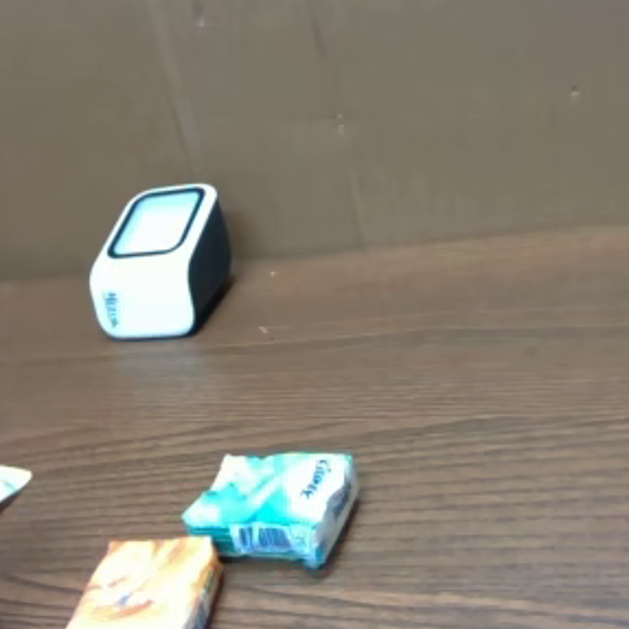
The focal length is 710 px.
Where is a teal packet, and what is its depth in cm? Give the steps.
Location: (272, 509)
Edges: (187, 510), (351, 510)
Span in the image = 351 - 187 = 164 px
True span ≈ 7.8 cm
Distance from the camera = focal length · true span / span in the image = 710 · 7.8 / 164 = 33.8 cm
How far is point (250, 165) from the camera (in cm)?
64.8
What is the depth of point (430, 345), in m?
0.481
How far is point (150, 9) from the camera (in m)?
0.602
